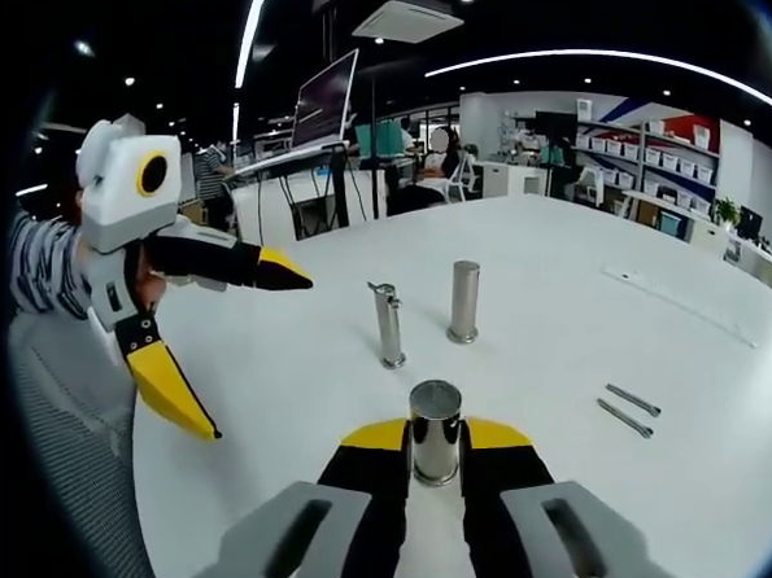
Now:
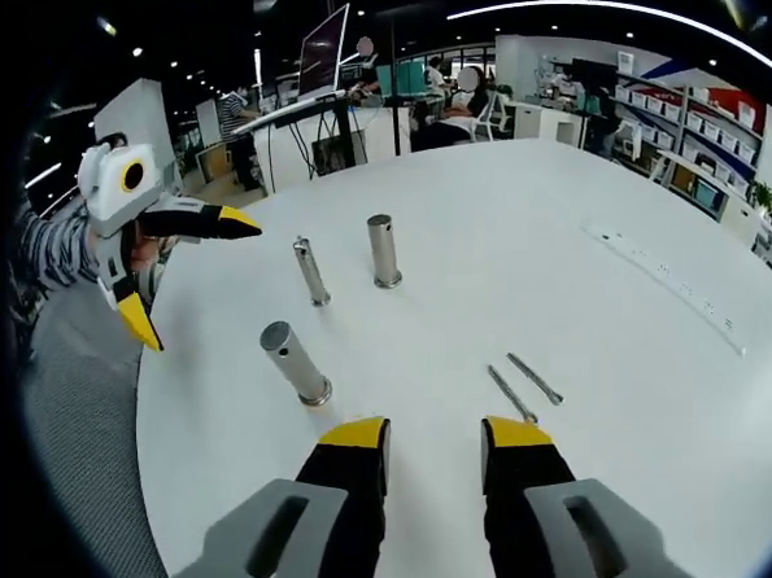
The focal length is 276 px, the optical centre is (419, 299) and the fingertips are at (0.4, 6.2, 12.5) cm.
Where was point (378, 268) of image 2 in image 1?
[455, 321]
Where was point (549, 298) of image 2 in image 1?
[610, 333]
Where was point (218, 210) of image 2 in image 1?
[256, 250]
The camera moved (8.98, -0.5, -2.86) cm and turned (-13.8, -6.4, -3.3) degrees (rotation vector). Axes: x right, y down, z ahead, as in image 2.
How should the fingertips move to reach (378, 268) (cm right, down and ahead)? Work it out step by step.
Match in image 1: (455, 321)
Lens distortion: small
Corrected for the turn = (455, 321) rotated by (13.8, 6.4, 3.3) degrees = (488, 257)
Parallax in x = 488 - 378 = 110 px
Pixels from centre = 488 - 419 = 69 px
Depth = (focal length · move right - pixels from centre · move ahead) / parallax = (276 · 8.98 - 69 · (-2.86)) / 110 = (2478.48 - (-197.34)) / 110 = 2675.82 / 110 = 24.3 cm
Right of the camera = (x - centre x) · depth / focal length = (378 - 419) · 24.3 / 276 = -3.6 cm
Down from the camera = (y - centre y) · depth / focal length = (268 - 299) · 24.3 / 276 = -2.7 cm
Offset = (right, down, depth) - fingertips = (-3.6, -2.7, 24.3) - (0.4, 6.2, 12.5) = (-4.0, -8.9, 11.8) cm
Between the fingers? no
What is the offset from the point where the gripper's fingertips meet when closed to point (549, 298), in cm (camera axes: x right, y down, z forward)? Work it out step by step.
Match in image 1: (610, 333)
Lens distortion: too large to triangulate
Depth ≈ 22.9 cm
Right of the camera ≈ 11.6 cm
Down from the camera ≈ -0.1 cm
Offset = (right, down, depth) - fingertips = (11.6, -0.1, 22.9) - (0.4, 6.2, 12.5) = (11.2, -6.3, 10.4) cm
Between the fingers? no
